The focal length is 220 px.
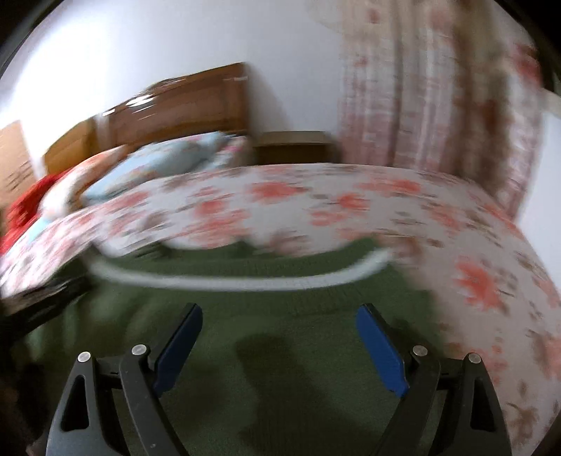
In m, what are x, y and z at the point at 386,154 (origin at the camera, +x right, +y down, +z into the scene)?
(0.375, -0.317, 0.642)

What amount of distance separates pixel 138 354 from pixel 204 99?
5.699 feet

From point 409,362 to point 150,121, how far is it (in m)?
2.034

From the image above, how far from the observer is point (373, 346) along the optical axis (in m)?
0.085

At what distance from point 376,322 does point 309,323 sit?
2.17 inches

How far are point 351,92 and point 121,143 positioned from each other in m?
1.945

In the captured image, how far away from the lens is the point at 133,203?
341 mm

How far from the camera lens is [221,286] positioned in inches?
6.39

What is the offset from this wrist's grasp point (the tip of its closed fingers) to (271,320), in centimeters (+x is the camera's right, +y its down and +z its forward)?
(-0.6, 1.4, 1.0)

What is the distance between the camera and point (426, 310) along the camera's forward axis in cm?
12.5

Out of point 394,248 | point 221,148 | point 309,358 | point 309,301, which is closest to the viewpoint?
point 309,358

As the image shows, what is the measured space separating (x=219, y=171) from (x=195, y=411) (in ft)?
1.280

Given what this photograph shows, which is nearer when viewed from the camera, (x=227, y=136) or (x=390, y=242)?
(x=390, y=242)

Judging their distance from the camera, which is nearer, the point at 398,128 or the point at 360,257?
the point at 360,257

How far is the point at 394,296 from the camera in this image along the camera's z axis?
136 millimetres

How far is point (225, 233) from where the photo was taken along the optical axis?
24.7 cm

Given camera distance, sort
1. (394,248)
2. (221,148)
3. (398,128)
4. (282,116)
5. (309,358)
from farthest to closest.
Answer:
(282,116)
(221,148)
(398,128)
(394,248)
(309,358)

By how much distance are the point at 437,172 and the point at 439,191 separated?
11.0 centimetres

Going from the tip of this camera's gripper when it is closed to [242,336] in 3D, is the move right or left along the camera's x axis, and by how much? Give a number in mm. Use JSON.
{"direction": "left", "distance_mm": 25}

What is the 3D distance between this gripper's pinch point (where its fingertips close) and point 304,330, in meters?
0.024

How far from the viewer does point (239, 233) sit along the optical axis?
0.245 meters

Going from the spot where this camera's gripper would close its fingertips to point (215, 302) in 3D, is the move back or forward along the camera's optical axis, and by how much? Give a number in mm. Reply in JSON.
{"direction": "forward", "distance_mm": 24}

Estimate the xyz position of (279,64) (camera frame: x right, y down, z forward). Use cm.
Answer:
(0.6, -128.7, 114.6)

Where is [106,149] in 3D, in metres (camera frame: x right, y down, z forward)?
(-1.726, -0.949, 1.482)

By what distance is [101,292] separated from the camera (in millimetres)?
160

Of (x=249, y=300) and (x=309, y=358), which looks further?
(x=249, y=300)

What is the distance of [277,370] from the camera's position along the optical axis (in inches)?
4.43
